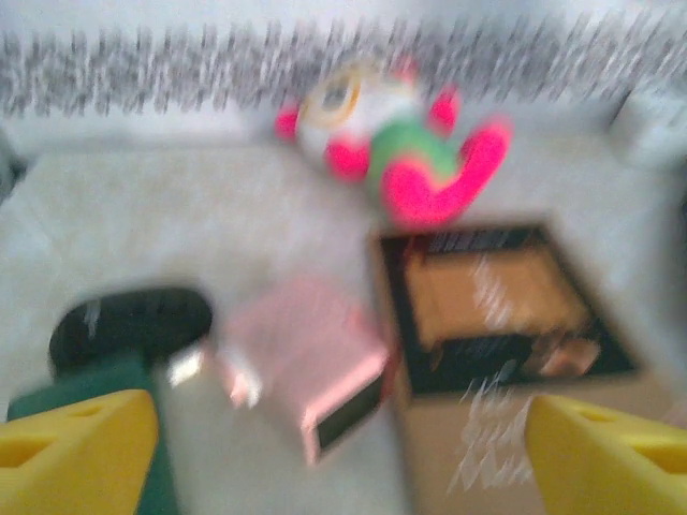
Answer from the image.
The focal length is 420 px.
Could you estimate how far the brown box at pixel (499, 306) is from the camera? Measure in inches.
Answer: ~10.8 in
From where this photo was taken, how far away is point (236, 126)? Measure in inches.
Answer: ~17.8 in
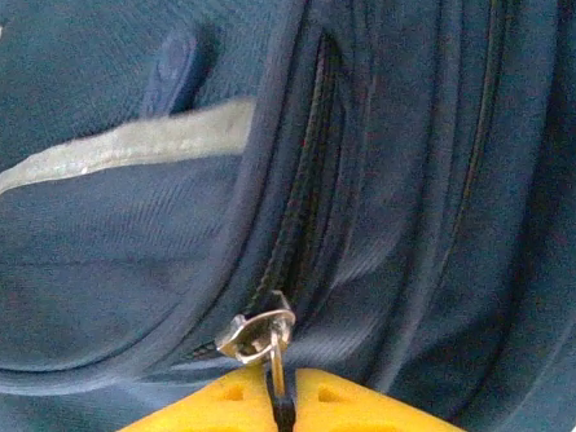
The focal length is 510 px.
Could you estimate how far point (206, 375) is from the camera? Measure in inches.
Answer: ~3.7 in
From where this photo was taken, how far away is point (106, 356)? Measure in inches.
Answer: ~3.5 in
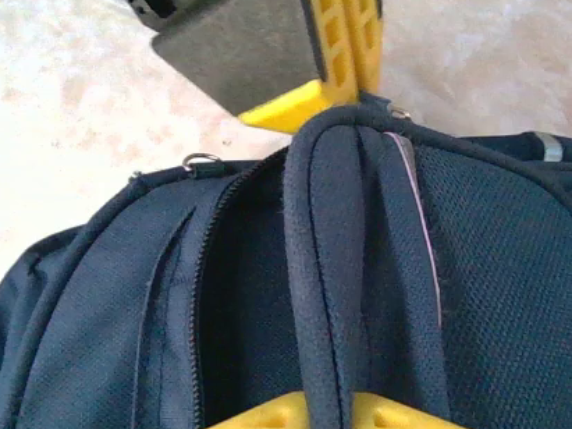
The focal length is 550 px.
Could you estimate how far point (454, 375) is from the camera? Measure in inches.
Answer: ~5.4 in
From where this photo was taken, how far away is point (422, 42)? Measure in inches.
Answer: ~17.0 in
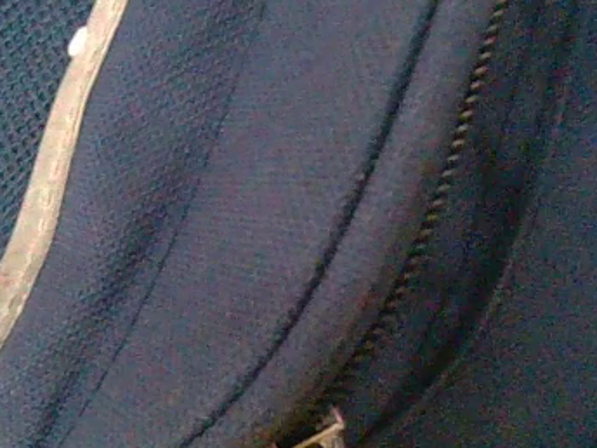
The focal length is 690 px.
Could you estimate how far point (217, 421) is from the camera? Measure in inches.
Answer: ~2.8 in
From where this photo was taken, how far away is point (47, 403)? Measure in inches.
Answer: ~3.3 in
